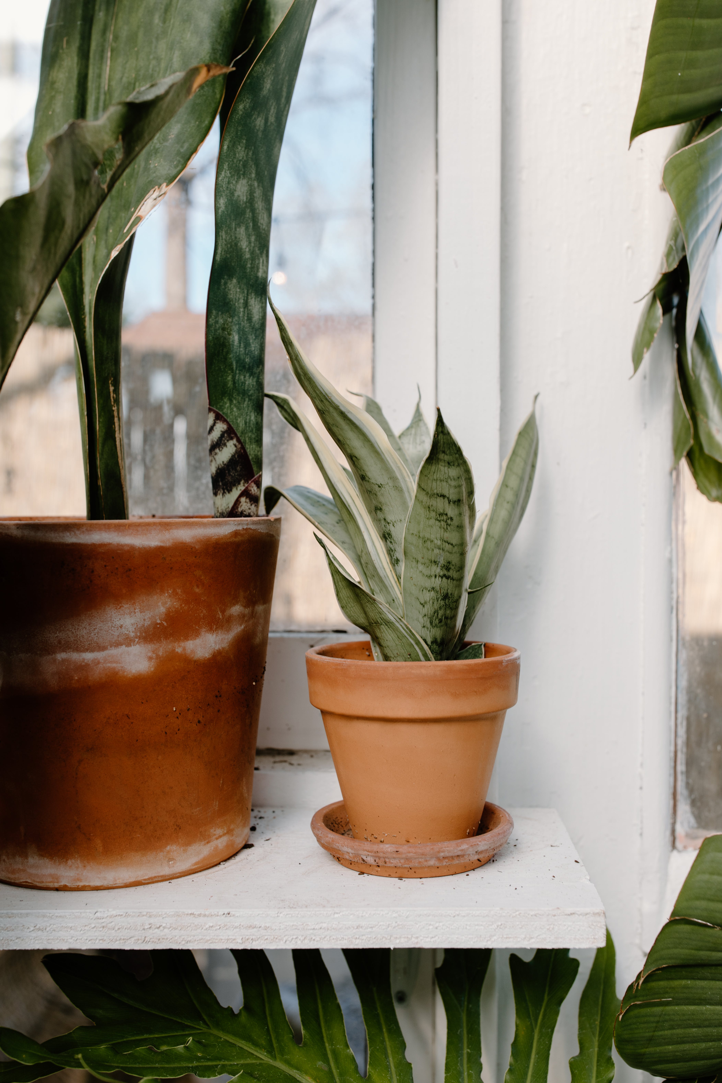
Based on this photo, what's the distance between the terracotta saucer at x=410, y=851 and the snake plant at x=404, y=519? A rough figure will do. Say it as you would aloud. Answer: one hundred seventy millimetres
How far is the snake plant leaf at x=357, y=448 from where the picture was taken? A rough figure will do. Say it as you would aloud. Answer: four hundred eighty-two millimetres
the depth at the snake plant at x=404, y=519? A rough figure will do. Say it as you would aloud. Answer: four hundred ninety-six millimetres
